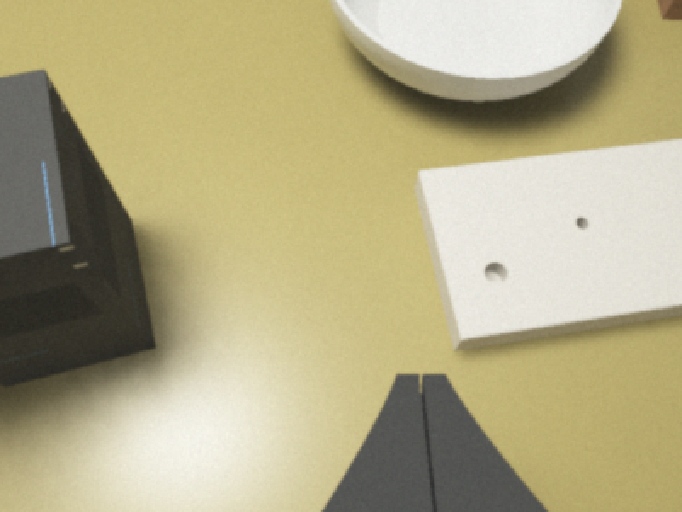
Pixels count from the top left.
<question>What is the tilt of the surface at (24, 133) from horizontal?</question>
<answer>Approximately 0 degrees</answer>
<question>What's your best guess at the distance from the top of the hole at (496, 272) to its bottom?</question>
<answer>Approximately 8 millimeters</answer>
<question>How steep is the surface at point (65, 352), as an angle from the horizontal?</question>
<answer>Approximately 90 degrees</answer>
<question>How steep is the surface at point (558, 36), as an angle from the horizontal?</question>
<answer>Approximately 36 degrees</answer>
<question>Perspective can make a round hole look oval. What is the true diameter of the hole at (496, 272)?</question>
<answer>Approximately 8 millimeters</answer>
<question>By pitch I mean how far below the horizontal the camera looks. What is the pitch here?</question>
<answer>Approximately 64 degrees</answer>
